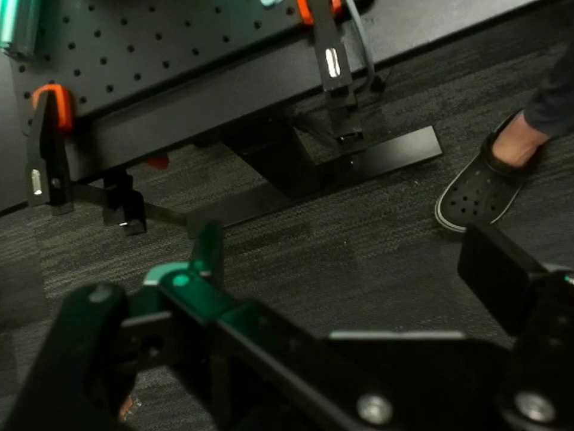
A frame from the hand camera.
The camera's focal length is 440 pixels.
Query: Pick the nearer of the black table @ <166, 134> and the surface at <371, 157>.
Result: the black table @ <166, 134>
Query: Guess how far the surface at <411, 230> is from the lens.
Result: Around 1.111 m.
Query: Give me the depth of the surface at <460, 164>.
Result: It's roughly 1.092 m from the lens.
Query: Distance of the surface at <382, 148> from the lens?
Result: It's about 1.047 m away.
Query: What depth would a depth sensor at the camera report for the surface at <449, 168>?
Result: Approximately 1.099 m.
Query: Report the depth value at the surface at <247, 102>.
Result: The surface at <247, 102> sits about 0.423 m away.
